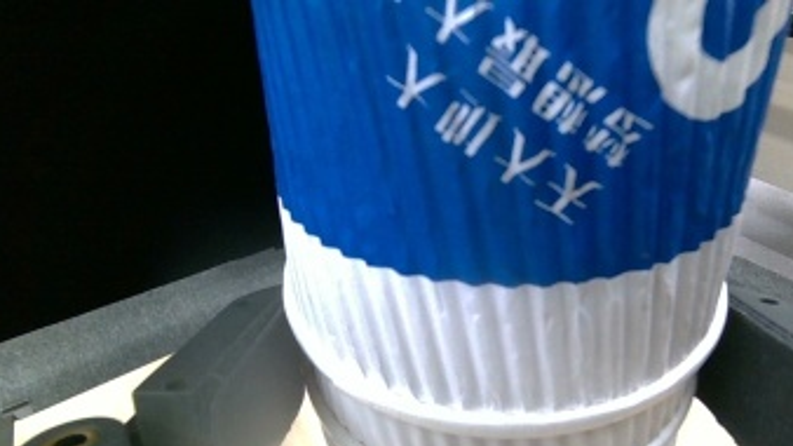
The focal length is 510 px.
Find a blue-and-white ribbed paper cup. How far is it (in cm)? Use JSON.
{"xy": [517, 137], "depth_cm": 3.9}
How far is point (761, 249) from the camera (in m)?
1.582
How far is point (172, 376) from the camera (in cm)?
6.6
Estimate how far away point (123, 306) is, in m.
1.342
